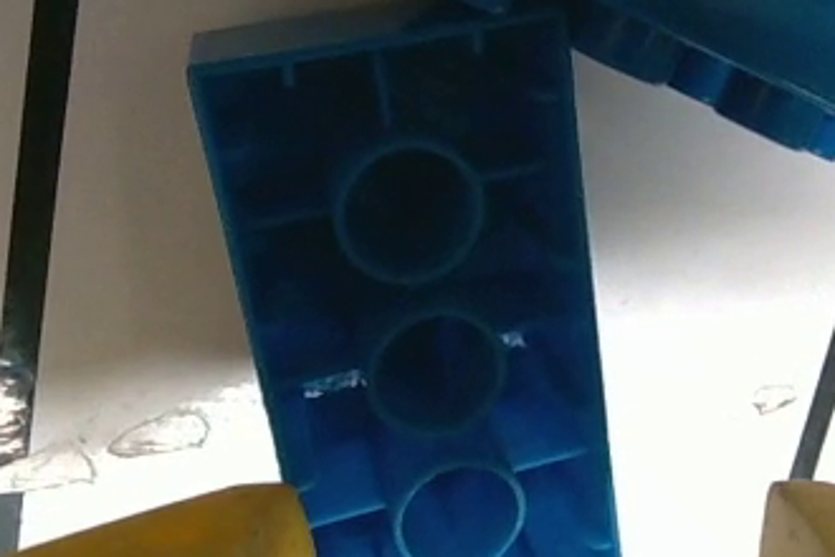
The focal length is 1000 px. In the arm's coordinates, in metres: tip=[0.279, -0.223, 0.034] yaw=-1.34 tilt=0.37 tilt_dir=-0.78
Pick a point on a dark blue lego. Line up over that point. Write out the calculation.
Dark blue lego: at (390, 145)
Where the gripper would land: (508, 494)
Error right in the picture ≈ -0.011 m
Error up in the picture ≈ 0.036 m
Picture right, in the arm's axes = (cos(yaw), sin(yaw)) = (cos(-1.34), sin(-1.34)) = (0.229, -0.973)
Picture up, in the arm's axes = (-sin(yaw), cos(yaw)) = (0.973, 0.229)
Move = error right · picture right + error up · picture up = -0.011 · (0.229, -0.973) + 0.036 · (0.973, 0.229) = (0.033, 0.019) m
Target = tip + move = (0.279, -0.223) + (0.033, 0.019) = (0.312, -0.204) m
Distance to move = √(0.033² + 0.019²) = 0.038 m
Already lined up (within 0.02 m)? 0.038 ≥ 0.02, so no
